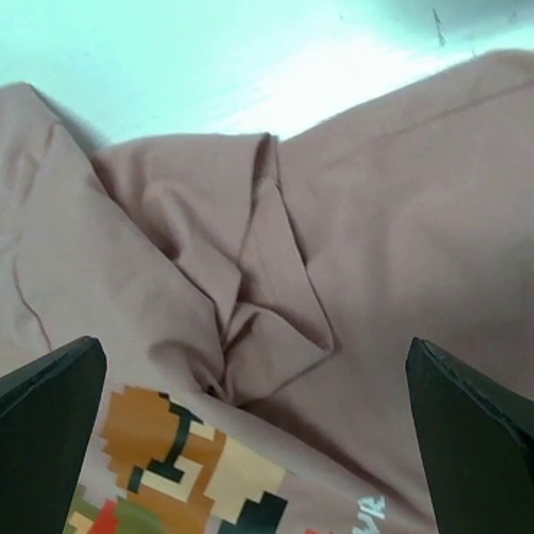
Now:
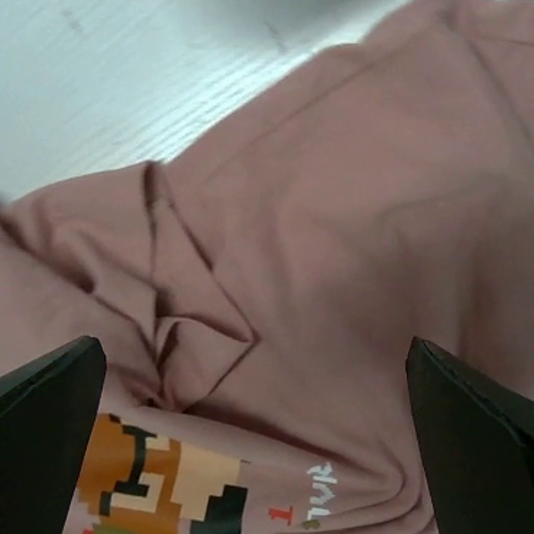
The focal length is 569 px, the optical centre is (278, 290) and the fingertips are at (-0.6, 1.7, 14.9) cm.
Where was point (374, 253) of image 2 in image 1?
[493, 287]
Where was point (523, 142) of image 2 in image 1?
out of view
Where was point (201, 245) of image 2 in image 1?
[301, 235]
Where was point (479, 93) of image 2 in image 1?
out of view
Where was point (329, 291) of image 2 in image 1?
[429, 316]
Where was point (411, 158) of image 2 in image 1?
out of view
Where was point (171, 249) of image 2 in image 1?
[267, 233]
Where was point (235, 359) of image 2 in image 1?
[309, 364]
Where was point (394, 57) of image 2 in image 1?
out of view
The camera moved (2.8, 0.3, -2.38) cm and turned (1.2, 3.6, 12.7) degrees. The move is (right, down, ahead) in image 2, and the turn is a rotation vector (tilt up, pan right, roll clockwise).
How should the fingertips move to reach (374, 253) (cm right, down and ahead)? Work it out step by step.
Match in image 1: (493, 287)
Lens distortion: small
Corrected for the turn = (493, 287) rotated by (-1.2, -3.6, -12.7) degrees = (449, 256)
Shift in x = 449 - 374 = 75 px
Pixels from centre = 449 - 278 = 171 px
Depth = (focal length * move right - pixels from centre * move ahead) / shift = (569 * 2.8 - 171 * (-2.38)) / 75 = (1593.2 - (-406.98)) / 75 = 2000.18 / 75 = 26.7 cm
Right of the camera = (x - centre x) * depth / focal length = (374 - 278) * 26.7 / 569 = 4.5 cm
Down from the camera = (y - centre y) * depth / focal length = (253 - 290) * 26.7 / 569 = -1.7 cm
From the fingertips = (right, down, depth) - fingertips = (4.5, -1.7, 26.7) - (-0.6, 1.7, 14.9) = (5.1, -3.4, 11.8) cm
Between the fingers? no
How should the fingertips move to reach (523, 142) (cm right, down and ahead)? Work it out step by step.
Match in image 1: out of view, so can't triangulate
Depth by eye: about 23.0 cm
Right of the camera: about 10.0 cm
Down from the camera: about -6.1 cm
From the fingertips = (right, down, depth) - fingertips = (10.0, -6.1, 23.0) - (-0.6, 1.7, 14.9) = (10.6, -7.8, 8.1) cm
Between the fingers? no
